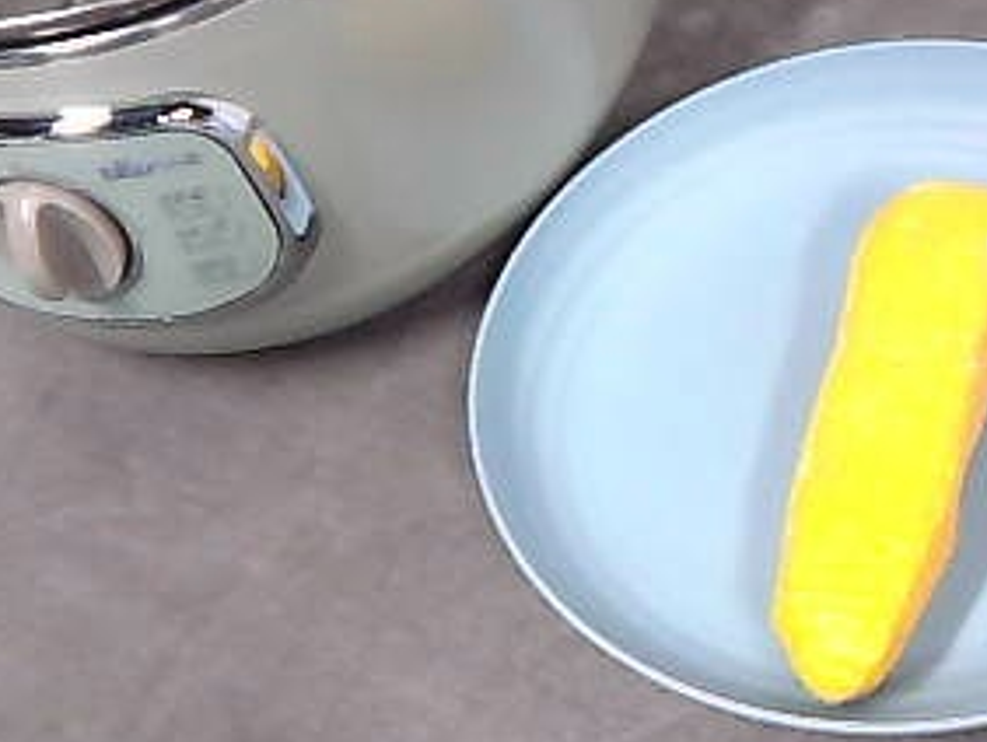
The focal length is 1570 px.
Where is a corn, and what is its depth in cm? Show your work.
Position in the image: (901, 435)
Opposite edges: (823, 701), (967, 182)
Size in pixels = sqrt((967 - 823)^2 + (701 - 182)^2) = 539 px
Actual size ≈ 13.2 cm
Distance = focal length * actual size / size in pixels = 1570 * 13.2 / 539 = 38.4 cm
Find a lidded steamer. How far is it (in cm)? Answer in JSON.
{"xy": [456, 68], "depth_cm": 38.4}
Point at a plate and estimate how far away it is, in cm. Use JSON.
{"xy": [596, 418], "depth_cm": 42.2}
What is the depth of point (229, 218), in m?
0.383
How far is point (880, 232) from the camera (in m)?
0.382
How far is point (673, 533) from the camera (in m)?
0.401
